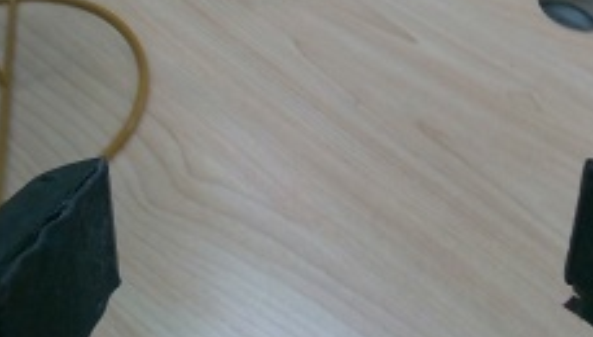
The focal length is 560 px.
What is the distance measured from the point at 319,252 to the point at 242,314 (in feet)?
0.154

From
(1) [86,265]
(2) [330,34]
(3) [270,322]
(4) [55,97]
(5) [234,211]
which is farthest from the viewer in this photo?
(2) [330,34]

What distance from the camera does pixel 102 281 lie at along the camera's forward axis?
0.293ft

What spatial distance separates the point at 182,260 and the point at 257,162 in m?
0.065

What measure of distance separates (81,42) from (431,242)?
0.232 meters

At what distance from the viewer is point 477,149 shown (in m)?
0.309

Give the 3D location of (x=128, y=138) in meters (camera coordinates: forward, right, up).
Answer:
(0.300, -0.090, 0.016)

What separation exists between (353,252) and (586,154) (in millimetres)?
146

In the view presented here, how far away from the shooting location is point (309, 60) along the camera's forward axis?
33.6cm

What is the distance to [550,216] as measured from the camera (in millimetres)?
289

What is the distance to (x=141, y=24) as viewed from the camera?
0.345 metres

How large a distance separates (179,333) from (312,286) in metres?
0.063

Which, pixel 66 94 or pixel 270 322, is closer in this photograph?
pixel 270 322

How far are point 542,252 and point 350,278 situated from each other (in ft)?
0.317

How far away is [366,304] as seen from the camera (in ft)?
0.854

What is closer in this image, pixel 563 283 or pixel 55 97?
pixel 563 283

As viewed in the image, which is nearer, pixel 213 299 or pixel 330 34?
pixel 213 299

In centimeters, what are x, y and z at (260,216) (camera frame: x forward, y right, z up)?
(28.1, -1.8, -2.4)

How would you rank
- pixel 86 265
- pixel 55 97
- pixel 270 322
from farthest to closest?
pixel 55 97, pixel 270 322, pixel 86 265

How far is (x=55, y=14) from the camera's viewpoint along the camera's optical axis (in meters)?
0.345

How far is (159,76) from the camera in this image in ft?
1.062

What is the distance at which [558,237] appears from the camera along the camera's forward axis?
0.929 ft

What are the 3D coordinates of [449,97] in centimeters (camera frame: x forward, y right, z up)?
(32.7, 8.9, 4.2)
